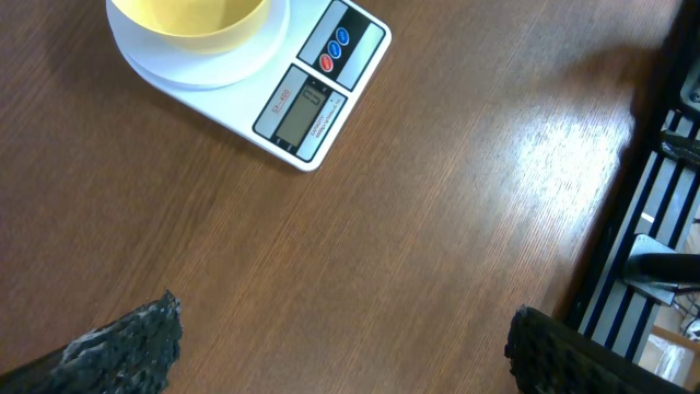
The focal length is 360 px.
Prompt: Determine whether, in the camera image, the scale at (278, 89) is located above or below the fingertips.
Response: above

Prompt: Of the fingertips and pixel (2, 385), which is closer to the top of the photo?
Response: the fingertips

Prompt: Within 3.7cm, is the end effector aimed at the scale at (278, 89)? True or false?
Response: false

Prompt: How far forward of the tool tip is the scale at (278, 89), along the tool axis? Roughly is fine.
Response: 0.23m

